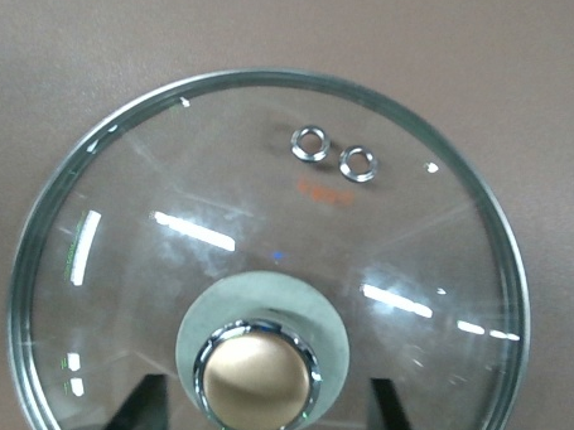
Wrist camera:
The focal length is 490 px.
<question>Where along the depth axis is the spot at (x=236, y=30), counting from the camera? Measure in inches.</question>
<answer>approximately 8.6 in</answer>
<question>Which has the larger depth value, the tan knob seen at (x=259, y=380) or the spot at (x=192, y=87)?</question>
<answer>the spot at (x=192, y=87)</answer>
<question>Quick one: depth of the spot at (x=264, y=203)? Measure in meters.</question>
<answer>approximately 0.223 m</answer>
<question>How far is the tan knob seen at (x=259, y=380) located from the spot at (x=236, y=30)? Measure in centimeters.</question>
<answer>approximately 14.7 cm</answer>
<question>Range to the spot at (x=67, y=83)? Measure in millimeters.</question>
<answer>approximately 221 mm</answer>
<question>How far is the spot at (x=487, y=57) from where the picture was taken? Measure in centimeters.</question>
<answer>approximately 21.6 cm</answer>
